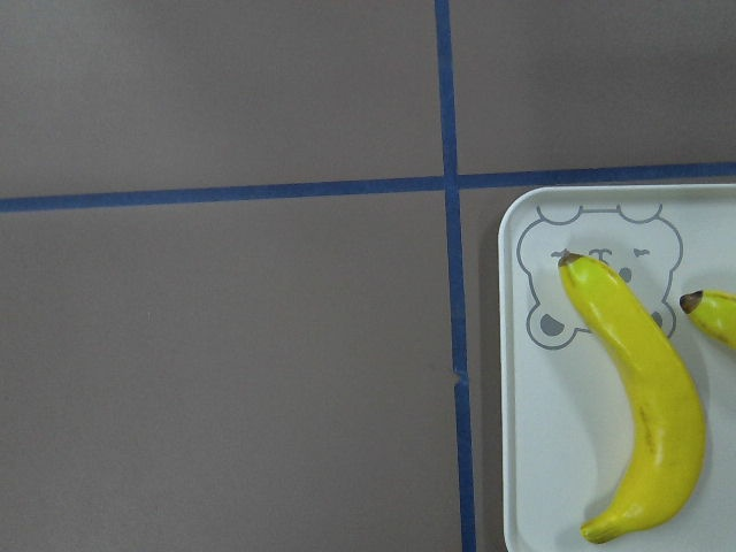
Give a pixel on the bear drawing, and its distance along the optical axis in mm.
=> (639,244), 367 mm
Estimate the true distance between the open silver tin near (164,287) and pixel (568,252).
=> No open silver tin visible
